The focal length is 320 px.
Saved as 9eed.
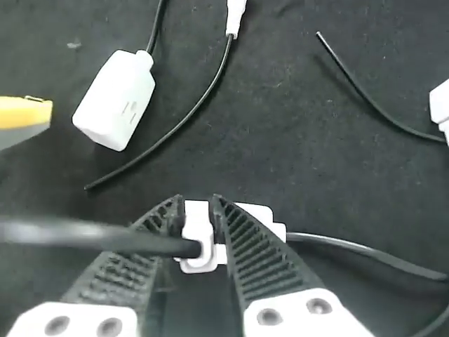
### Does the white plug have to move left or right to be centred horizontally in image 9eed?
Right

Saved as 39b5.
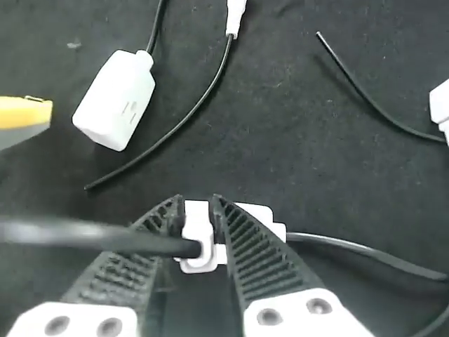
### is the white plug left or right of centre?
Left

